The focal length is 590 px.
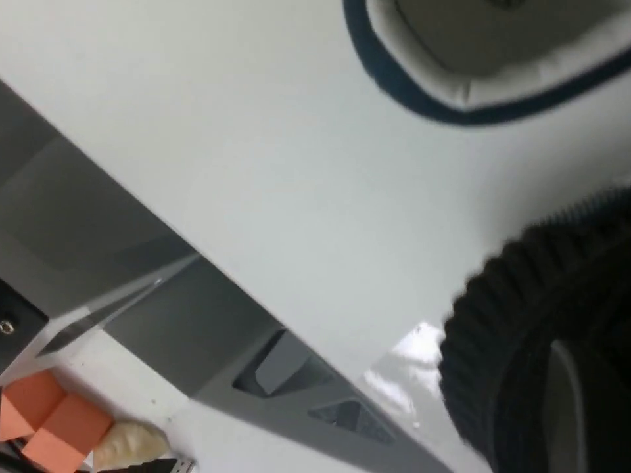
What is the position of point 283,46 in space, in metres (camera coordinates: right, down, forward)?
(-0.010, -0.059, 0.187)

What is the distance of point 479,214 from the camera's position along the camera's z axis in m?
0.19

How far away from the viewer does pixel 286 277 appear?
0.733 ft

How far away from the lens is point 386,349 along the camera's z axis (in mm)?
224

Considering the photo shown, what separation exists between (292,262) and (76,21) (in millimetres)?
106

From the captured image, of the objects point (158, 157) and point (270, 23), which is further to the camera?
point (158, 157)

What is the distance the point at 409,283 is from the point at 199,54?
0.10 meters

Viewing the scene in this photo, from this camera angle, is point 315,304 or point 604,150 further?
point 315,304

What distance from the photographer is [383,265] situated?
0.21 metres

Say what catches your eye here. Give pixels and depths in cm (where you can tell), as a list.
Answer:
- white table (323, 198): 20.6 cm
- ribbed sole (585, 315)

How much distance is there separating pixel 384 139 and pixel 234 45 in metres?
0.06

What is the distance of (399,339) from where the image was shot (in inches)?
8.65

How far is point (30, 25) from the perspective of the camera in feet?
0.67

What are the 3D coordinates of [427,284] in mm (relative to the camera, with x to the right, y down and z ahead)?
(39, 17, 207)

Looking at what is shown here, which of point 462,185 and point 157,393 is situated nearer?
point 462,185

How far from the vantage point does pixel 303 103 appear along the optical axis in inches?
7.60

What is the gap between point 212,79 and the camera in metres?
0.20

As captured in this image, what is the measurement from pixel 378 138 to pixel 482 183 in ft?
0.12
